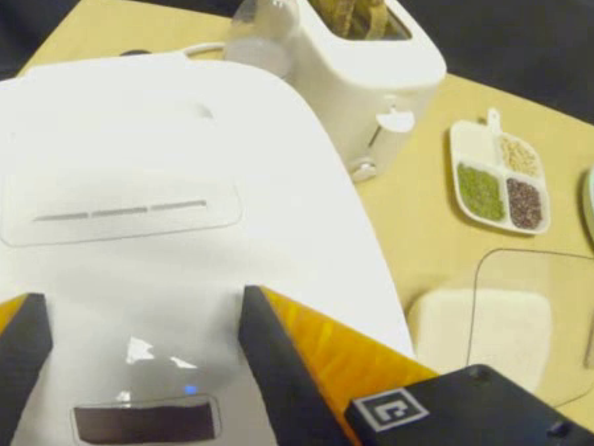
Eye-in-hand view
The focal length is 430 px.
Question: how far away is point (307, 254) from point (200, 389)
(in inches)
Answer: 3.5 in.

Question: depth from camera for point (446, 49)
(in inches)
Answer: 28.2 in.

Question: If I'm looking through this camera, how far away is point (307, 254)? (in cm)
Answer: 21.5 cm.

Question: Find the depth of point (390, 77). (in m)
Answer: 0.353 m.

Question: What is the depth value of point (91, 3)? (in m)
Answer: 0.537 m.

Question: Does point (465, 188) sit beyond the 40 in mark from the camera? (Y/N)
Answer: N.

